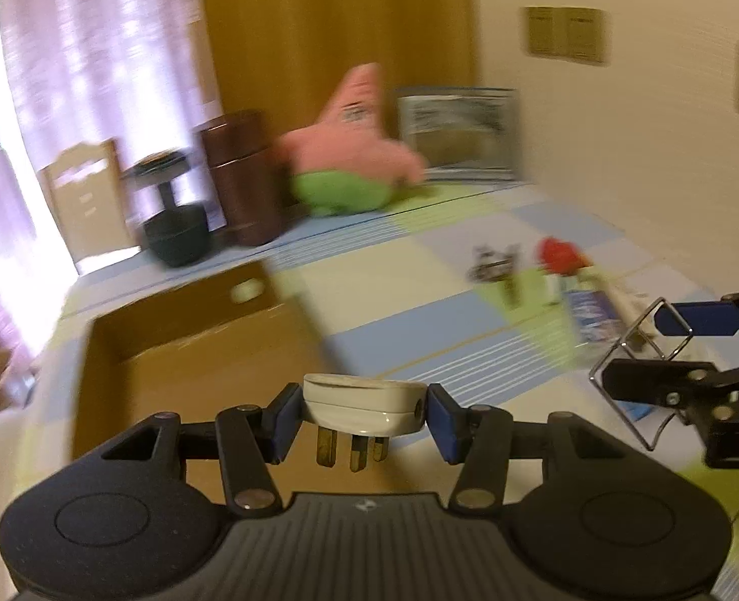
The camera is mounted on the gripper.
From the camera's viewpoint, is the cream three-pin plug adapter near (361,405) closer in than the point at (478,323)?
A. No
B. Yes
B.
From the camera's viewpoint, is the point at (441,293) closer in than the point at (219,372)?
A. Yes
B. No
B.
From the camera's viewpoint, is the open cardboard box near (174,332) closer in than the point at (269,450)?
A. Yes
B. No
B.
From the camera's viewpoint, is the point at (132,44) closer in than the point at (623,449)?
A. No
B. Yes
A.
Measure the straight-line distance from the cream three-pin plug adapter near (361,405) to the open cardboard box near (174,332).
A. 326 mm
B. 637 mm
A.
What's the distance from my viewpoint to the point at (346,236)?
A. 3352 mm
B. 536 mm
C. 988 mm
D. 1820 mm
B.
